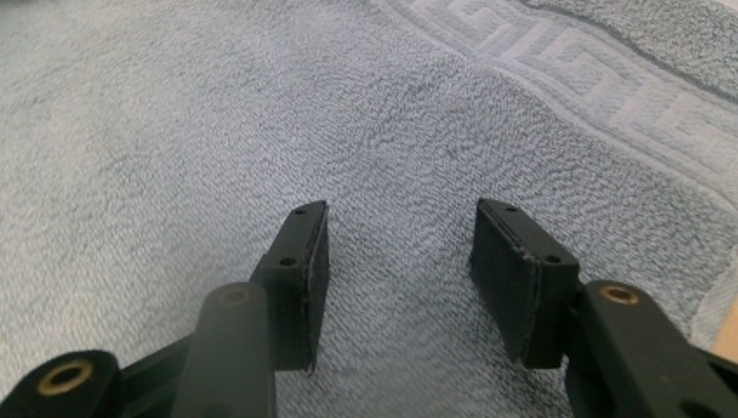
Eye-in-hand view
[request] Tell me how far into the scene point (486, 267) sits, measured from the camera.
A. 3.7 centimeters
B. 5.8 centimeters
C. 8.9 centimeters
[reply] C
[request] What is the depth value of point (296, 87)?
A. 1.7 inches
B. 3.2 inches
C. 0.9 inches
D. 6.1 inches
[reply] D
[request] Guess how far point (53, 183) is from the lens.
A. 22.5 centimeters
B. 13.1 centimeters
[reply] B
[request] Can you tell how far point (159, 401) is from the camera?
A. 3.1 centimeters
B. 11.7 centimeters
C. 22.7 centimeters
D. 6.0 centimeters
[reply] D
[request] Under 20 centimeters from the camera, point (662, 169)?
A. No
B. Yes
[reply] B
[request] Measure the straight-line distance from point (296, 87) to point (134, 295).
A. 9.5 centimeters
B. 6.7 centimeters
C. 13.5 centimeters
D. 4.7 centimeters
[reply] A
